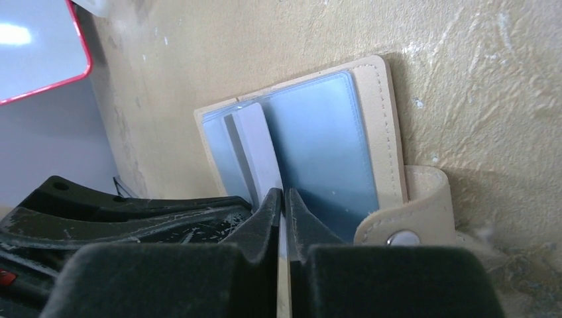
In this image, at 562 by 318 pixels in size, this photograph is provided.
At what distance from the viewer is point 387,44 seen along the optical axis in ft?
0.33

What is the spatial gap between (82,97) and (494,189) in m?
0.77

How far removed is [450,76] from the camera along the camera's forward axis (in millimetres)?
87

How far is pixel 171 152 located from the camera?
12.48 inches

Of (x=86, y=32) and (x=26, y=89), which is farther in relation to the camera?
(x=86, y=32)

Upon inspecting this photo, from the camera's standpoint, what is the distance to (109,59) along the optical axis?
1.369ft

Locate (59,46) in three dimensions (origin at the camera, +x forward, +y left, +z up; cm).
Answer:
(42.0, 33.5, 17.3)

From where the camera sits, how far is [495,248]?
0.298 feet

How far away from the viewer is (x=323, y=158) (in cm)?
13.3

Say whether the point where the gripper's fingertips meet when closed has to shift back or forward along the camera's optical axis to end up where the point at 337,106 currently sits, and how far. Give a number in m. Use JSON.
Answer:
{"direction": "back", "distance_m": 0.032}

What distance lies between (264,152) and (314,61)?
0.06 m

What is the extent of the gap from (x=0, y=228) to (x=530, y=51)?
20.8 centimetres

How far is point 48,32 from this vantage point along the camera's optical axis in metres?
0.42

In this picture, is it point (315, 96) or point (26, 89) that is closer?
point (315, 96)

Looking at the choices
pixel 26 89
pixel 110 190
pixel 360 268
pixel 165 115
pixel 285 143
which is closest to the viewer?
pixel 360 268

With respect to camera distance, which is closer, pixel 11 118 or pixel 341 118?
pixel 341 118

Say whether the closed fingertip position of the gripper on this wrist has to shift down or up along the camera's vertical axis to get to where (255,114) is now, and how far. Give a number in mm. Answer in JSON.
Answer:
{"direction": "up", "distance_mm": 42}

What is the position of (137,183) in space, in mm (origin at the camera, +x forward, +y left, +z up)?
(520, 270, -36)

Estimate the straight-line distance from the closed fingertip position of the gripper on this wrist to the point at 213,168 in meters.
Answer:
0.11

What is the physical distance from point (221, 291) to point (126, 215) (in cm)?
16.8

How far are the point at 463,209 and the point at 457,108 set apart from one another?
0.03 meters

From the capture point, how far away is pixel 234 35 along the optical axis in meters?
0.17

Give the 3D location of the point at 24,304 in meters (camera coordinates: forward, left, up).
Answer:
(0.136, 0.125, -0.067)

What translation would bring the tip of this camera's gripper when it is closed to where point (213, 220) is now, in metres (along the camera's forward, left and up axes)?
(0.022, 0.042, -0.019)

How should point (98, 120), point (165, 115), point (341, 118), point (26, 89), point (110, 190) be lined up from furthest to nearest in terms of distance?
point (110, 190)
point (98, 120)
point (26, 89)
point (165, 115)
point (341, 118)

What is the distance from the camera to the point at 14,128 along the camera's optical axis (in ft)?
1.87

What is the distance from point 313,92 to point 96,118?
0.70 m
